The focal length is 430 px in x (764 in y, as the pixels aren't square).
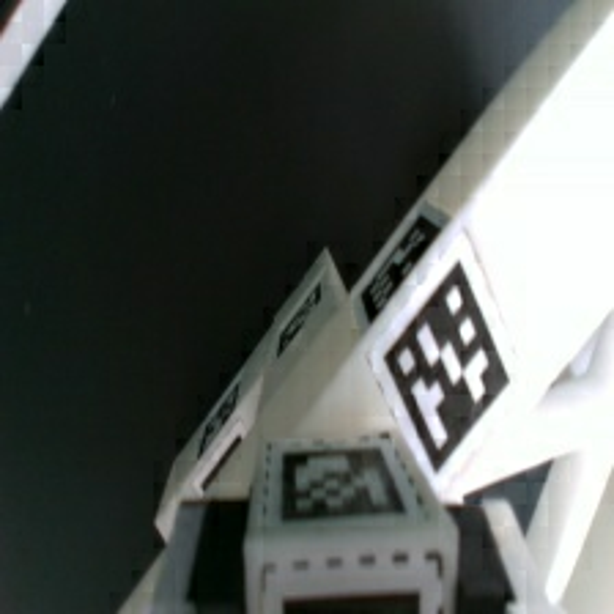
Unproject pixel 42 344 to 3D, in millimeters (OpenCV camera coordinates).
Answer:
(-123, 11, 198)

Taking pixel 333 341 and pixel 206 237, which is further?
pixel 206 237

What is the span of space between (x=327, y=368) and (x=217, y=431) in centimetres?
8.0

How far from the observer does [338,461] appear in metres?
0.075

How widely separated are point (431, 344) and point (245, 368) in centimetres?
11.3

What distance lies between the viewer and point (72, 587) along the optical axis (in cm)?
21.2

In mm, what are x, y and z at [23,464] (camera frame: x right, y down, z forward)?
(-136, 43, 205)

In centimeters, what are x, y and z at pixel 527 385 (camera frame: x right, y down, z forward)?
(4.6, 1.0, 9.2)

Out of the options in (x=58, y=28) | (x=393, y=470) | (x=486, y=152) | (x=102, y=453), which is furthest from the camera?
(x=102, y=453)

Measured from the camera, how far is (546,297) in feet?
0.295

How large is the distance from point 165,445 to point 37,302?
0.221 ft

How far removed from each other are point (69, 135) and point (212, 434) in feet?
0.317

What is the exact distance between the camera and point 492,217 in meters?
0.088

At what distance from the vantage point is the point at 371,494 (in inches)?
2.62

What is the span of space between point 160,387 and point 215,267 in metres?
0.041

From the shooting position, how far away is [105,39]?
0.598 ft

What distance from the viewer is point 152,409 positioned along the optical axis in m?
0.201

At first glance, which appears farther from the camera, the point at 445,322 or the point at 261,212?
the point at 261,212

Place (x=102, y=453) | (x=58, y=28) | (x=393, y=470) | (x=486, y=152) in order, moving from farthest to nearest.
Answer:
(x=102, y=453) → (x=58, y=28) → (x=486, y=152) → (x=393, y=470)

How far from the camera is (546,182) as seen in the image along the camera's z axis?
87 millimetres

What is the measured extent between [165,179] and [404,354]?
5.25 inches

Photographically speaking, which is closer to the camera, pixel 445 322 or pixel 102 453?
pixel 445 322

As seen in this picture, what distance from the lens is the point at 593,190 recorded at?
8.7cm
